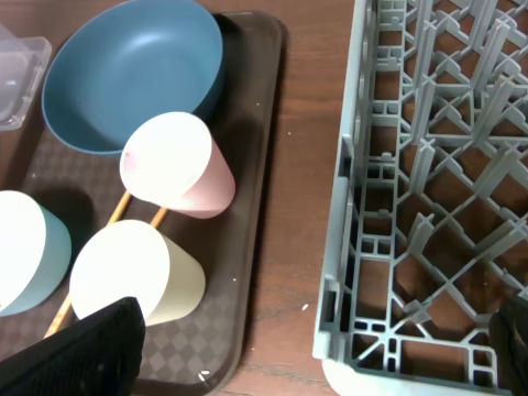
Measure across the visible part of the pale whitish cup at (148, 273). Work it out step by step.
Physical span ≈ 10.0 cm
Edge pixels: (74, 266), (205, 279)
Span in pixels = √((205 − 74)² + (279 − 266)²) = 132 px
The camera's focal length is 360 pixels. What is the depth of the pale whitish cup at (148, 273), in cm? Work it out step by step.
Distance = focal length × physical span / span in pixels = 360 × 10.0 / 132 = 27.3 cm
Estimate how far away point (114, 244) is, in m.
0.256
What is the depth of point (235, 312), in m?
0.309
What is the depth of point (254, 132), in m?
0.370
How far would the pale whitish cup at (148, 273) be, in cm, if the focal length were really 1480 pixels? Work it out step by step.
Distance = focal length × physical span / span in pixels = 1480 × 10.0 / 132 = 112.1 cm
